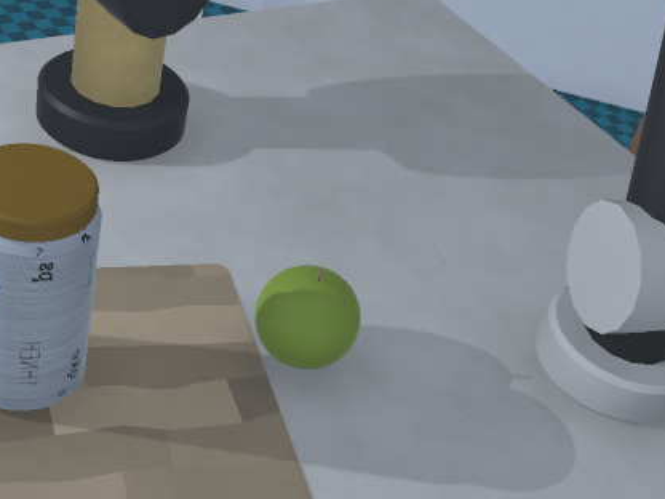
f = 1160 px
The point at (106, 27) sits 83.1 cm from the camera.
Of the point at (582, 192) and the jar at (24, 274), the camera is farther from the point at (582, 192).
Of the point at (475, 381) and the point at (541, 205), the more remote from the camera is the point at (541, 205).
